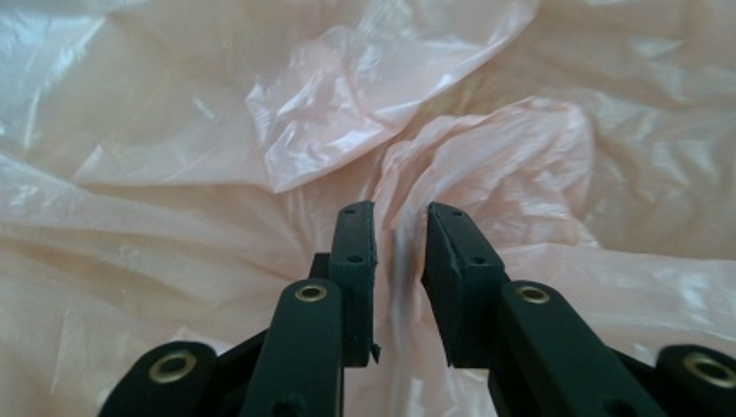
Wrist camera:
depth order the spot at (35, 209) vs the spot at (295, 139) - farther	The spot at (35, 209)
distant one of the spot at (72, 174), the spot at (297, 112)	The spot at (72, 174)
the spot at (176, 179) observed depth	16.6cm
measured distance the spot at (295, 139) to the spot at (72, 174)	12.0cm
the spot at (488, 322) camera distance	7.5cm
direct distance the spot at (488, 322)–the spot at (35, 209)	19.5cm
